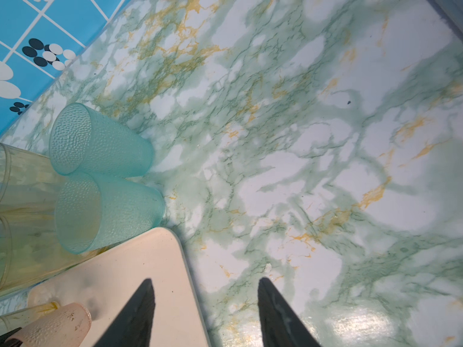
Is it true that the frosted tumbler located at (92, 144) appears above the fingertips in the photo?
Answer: Yes
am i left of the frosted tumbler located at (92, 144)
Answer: No
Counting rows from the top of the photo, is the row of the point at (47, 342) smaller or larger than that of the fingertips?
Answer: Larger
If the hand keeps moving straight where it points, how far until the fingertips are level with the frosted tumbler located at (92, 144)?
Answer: 0.144 m
